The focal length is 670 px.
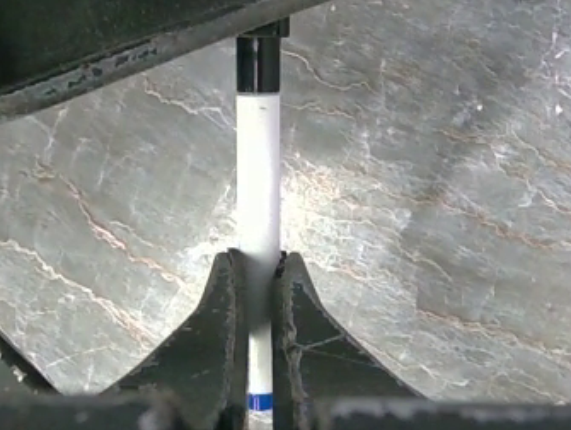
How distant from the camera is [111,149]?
249 millimetres

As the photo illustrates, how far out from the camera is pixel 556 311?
20.2cm

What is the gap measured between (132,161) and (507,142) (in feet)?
0.432

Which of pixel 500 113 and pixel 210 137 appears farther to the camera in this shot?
pixel 210 137

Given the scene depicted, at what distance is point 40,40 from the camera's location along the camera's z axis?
94 mm

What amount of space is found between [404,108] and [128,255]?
0.374ft

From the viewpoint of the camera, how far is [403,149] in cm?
21.4

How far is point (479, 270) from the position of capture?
0.685 feet

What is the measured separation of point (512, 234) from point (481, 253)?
0.036 ft

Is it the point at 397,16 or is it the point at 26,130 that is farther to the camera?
the point at 26,130

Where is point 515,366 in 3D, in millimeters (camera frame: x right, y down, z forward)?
(71, 46, 207)

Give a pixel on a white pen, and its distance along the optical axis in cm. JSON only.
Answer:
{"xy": [259, 156], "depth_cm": 13.5}

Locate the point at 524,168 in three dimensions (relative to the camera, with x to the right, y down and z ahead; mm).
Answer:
(73, -14, 203)

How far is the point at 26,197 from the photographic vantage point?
10.33 inches

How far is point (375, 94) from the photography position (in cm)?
21.6

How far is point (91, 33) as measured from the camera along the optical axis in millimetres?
96

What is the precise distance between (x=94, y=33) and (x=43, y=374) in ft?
0.663

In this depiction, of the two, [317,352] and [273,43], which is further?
[273,43]
